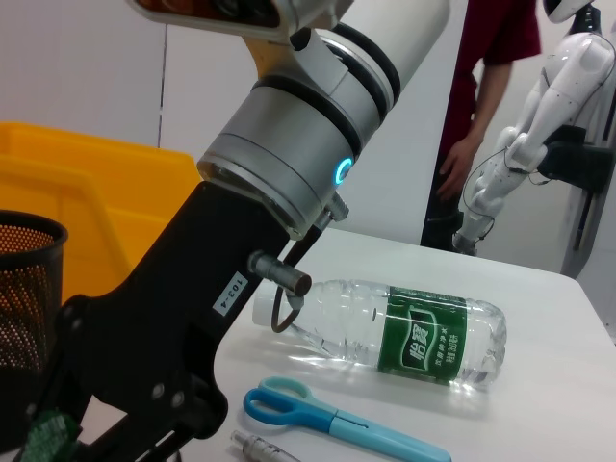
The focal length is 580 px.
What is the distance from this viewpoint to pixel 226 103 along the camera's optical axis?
0.84 meters

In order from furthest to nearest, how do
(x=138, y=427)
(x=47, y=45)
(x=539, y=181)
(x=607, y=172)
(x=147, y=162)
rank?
(x=539, y=181) > (x=607, y=172) > (x=47, y=45) > (x=147, y=162) > (x=138, y=427)

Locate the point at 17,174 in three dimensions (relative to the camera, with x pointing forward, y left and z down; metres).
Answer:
(0.395, 0.189, -0.039)

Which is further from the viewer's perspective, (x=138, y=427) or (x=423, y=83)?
(x=423, y=83)

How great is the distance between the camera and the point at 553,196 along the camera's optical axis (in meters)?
2.42

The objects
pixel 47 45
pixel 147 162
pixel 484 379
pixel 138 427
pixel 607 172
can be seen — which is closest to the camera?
pixel 138 427

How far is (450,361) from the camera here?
0.40 meters

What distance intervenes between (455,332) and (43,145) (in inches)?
15.59

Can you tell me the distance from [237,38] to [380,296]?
1.723 feet

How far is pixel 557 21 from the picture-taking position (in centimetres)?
195.6

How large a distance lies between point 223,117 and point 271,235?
0.64 m

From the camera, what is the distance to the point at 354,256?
2.320 ft

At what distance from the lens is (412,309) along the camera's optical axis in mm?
410

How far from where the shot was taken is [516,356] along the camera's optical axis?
490 millimetres

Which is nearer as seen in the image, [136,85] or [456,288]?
[456,288]

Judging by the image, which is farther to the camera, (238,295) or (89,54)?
(89,54)

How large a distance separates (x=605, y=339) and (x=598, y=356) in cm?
5.2

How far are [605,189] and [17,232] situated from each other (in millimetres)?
1935

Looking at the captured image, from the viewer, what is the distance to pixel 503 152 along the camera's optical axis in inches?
75.19

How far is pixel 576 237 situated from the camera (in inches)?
79.81

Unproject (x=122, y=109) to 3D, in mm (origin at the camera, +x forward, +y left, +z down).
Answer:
(778, 236, -164)

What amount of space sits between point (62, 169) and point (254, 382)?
187 mm

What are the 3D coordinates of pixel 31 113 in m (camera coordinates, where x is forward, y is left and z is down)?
(0.618, 0.282, -0.126)
